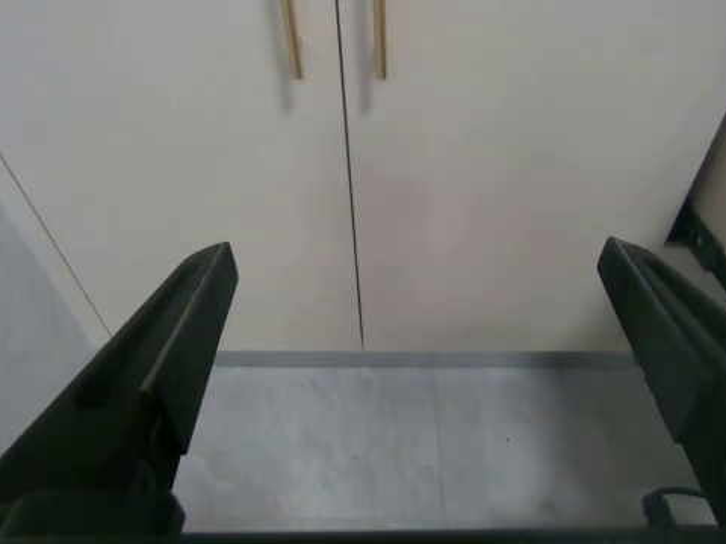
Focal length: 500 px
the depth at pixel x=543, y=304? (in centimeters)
69.8 centimeters.
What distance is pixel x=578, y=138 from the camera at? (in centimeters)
52.2 centimeters.
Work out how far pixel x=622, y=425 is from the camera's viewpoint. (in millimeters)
775 millimeters.
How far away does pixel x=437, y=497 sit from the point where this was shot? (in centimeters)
70.8 centimeters.
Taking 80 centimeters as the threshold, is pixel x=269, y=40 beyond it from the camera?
No.
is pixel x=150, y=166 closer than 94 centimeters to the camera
Yes.
